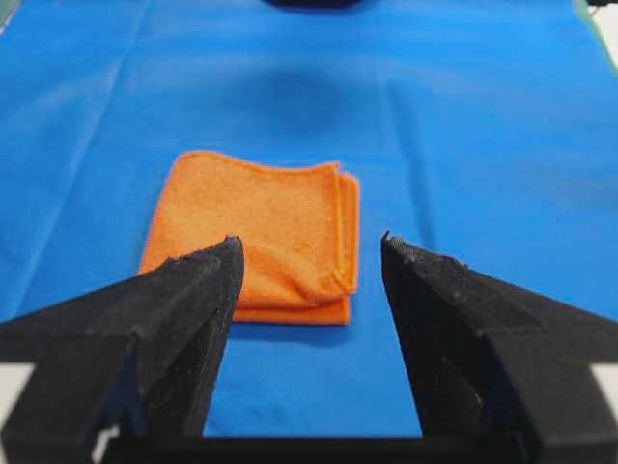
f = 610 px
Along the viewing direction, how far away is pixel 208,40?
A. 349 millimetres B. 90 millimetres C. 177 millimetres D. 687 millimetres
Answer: D
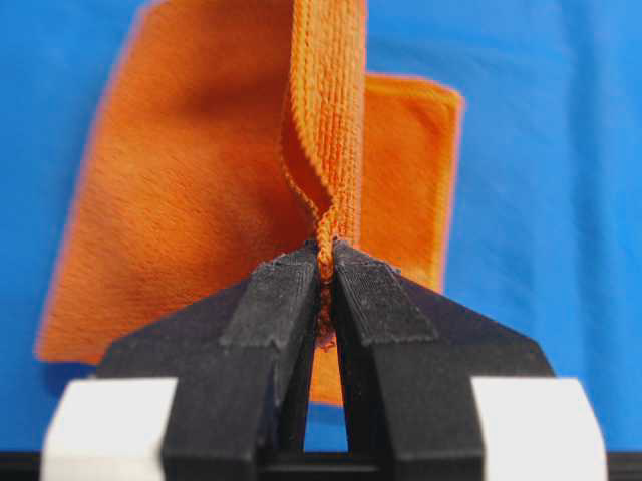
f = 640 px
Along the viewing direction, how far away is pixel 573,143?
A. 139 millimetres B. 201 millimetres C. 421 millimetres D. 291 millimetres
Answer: D
